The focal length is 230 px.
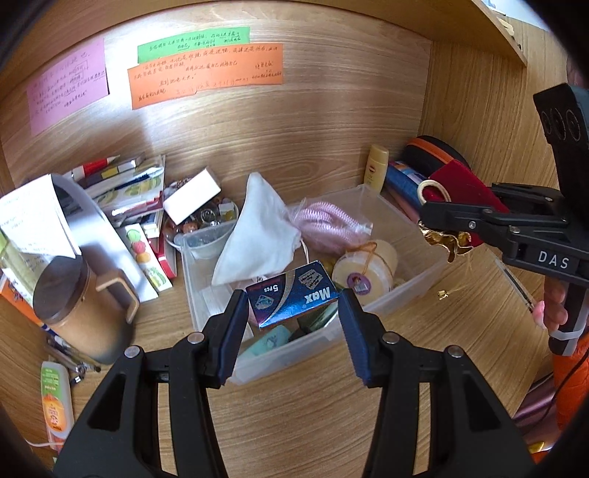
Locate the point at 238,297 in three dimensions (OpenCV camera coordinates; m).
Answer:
(-0.028, 0.030, 0.109)

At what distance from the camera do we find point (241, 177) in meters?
0.338

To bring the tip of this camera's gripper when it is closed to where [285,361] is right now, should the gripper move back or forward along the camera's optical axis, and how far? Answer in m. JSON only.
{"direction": "forward", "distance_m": 0.047}

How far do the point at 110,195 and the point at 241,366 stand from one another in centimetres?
21.6

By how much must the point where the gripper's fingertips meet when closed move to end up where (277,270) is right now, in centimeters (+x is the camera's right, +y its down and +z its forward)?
(-1.6, -0.4, 8.6)

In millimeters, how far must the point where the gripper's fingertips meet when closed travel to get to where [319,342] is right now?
73

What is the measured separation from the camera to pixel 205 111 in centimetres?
25.1

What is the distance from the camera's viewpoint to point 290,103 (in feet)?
0.961

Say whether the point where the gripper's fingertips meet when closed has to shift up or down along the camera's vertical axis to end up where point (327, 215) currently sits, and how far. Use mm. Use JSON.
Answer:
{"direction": "up", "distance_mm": 57}

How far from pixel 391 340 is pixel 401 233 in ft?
0.734

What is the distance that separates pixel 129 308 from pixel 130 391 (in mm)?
220

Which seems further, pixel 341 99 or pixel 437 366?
pixel 341 99

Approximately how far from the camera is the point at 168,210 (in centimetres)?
24.2

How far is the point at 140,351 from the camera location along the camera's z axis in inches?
2.49

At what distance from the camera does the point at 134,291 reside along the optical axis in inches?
7.60

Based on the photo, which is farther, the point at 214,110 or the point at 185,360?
the point at 214,110

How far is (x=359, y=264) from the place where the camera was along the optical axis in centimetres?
21.6

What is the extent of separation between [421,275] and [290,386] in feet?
0.557

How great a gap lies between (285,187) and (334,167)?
0.103m

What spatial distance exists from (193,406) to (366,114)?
43.9 cm

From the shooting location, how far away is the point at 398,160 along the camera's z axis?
43.2cm

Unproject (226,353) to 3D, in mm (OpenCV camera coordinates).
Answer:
(-26, 43, 75)

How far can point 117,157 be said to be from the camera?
20.9cm

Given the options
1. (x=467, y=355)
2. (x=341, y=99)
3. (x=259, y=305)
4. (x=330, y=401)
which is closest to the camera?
(x=467, y=355)

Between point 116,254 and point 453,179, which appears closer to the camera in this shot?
point 453,179

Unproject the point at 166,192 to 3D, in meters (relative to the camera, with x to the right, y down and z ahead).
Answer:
(-0.167, -0.060, 0.259)

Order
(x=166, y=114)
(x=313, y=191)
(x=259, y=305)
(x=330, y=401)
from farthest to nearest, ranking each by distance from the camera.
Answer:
(x=313, y=191) > (x=166, y=114) > (x=330, y=401) > (x=259, y=305)
